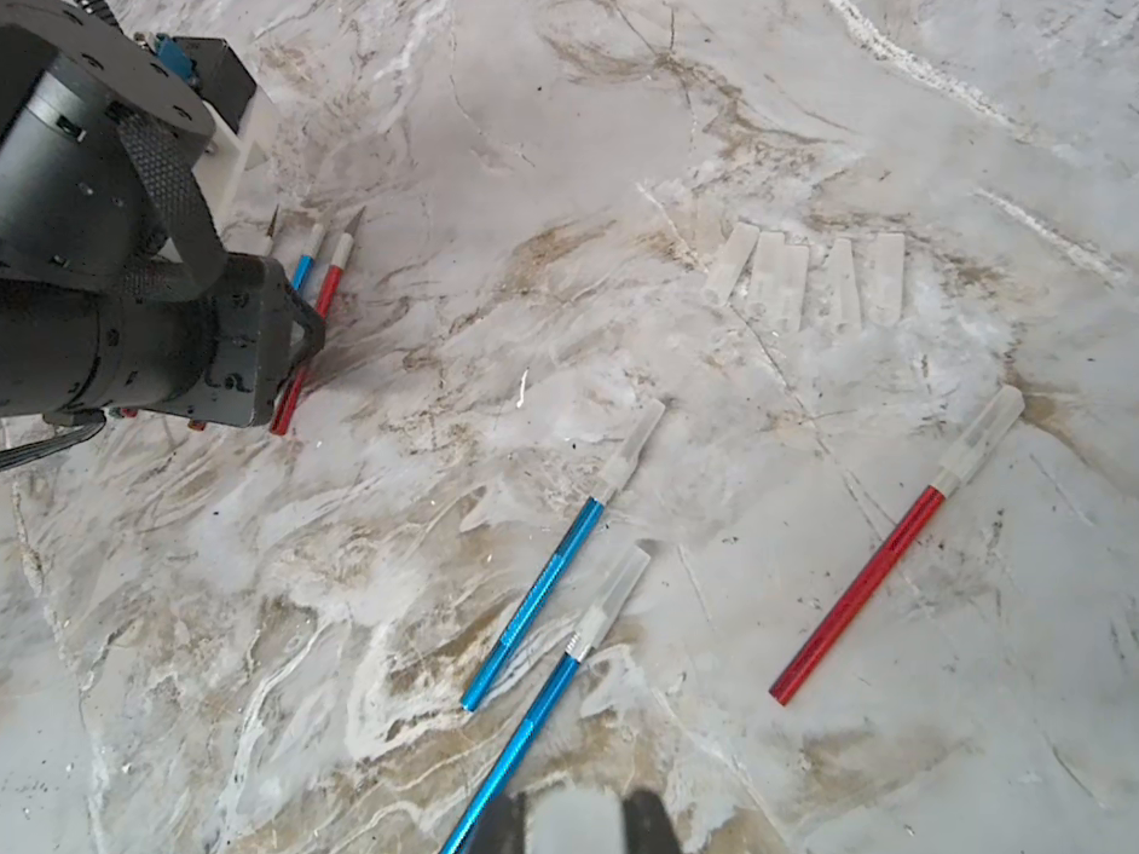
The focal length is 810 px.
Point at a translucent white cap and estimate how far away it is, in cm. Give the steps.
Position in the image: (998, 417)
Edges: (939, 491), (1016, 390)
Apparent span = sqrt((1016 - 939)^2 + (491 - 390)^2) = 127 px
Real span: about 4.7 cm
Depth = focal length * real span / apparent span = 810 * 4.7 / 127 = 30.0 cm
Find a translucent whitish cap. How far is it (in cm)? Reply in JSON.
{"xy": [635, 558], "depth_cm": 32.8}
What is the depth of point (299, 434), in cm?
42.0
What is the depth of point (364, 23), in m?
0.553
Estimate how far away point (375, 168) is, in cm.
48.8
